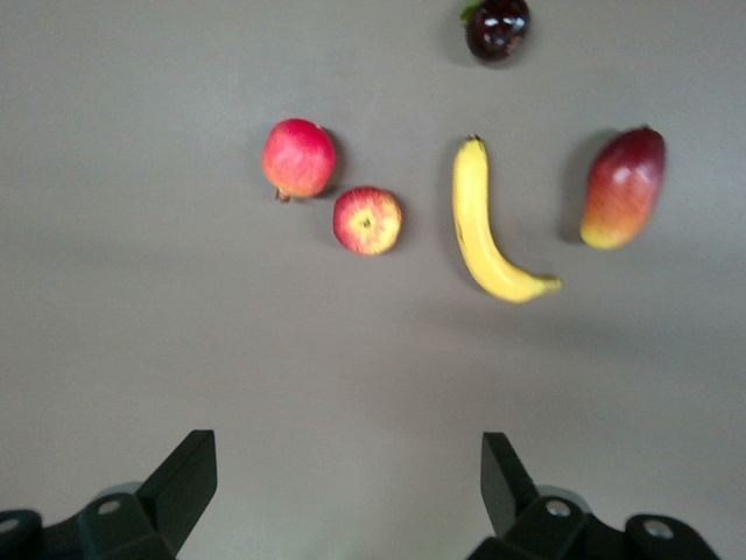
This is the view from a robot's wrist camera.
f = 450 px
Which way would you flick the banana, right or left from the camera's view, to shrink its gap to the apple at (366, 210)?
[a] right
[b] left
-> b
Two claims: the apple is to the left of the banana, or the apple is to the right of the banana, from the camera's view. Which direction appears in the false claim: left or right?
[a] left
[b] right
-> b
